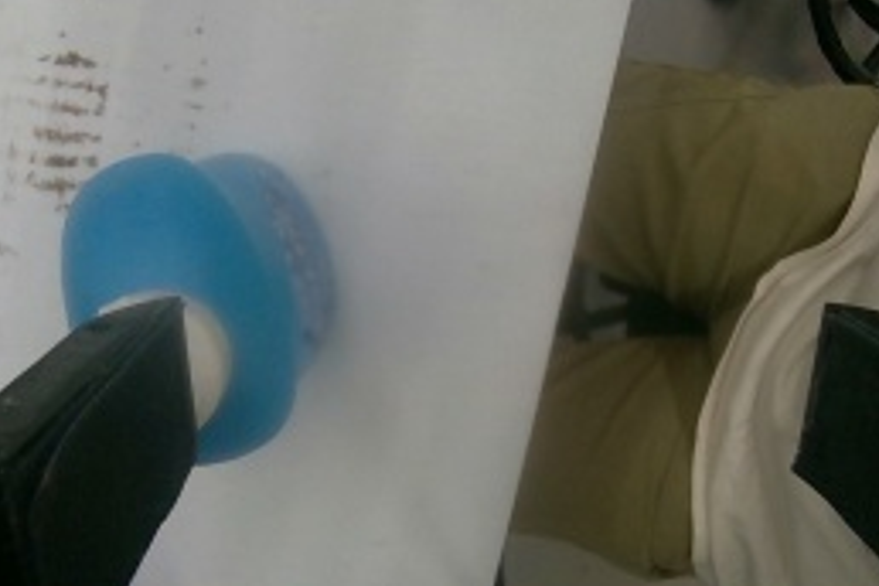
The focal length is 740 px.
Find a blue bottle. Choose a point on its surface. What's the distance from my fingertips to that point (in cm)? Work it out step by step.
Where the fingertips would meet: at (486, 332), depth ≈ 11.4 cm
Blue bottle: at (199, 233), depth ≈ 18.3 cm
Forward = object depth - fingertip depth = 18.3 - 11.4 = 6.9 cm
Right of the fingertips ≈ -6.5 cm
Down from the fingertips ≈ -2.0 cm
Distance = √(forward² + right² + down²) = √(6.9² + (-6.5)² + (-2.0)²) = 9.7 cm
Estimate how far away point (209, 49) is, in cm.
33.0
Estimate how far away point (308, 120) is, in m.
0.338
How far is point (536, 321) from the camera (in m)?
0.358
